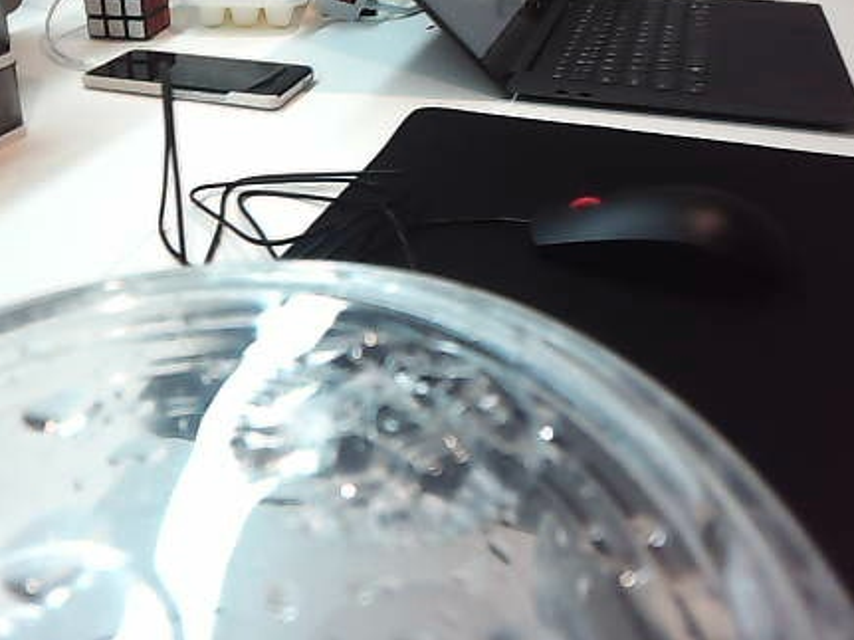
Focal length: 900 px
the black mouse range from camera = 39.2 centimetres
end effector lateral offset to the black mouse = right 17.8 centimetres
